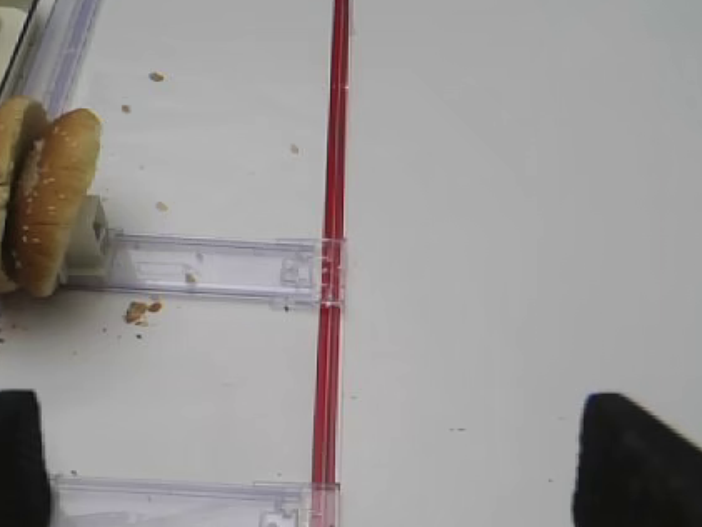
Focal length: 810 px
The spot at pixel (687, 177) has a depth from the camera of 468 millimeters.
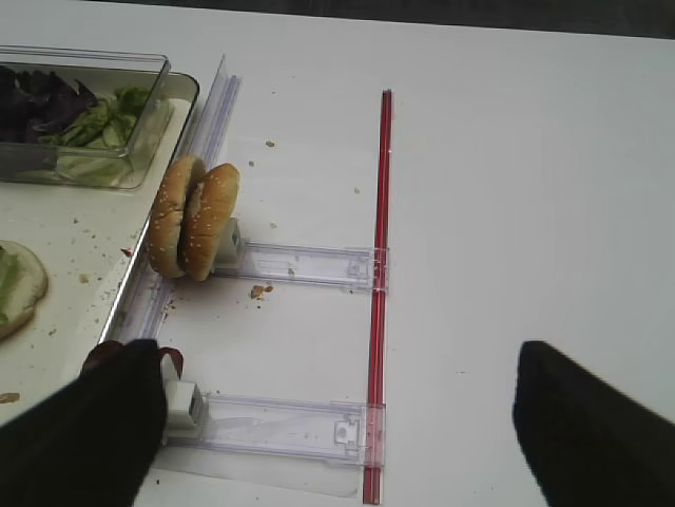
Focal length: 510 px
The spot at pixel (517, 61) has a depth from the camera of 591 millimeters.
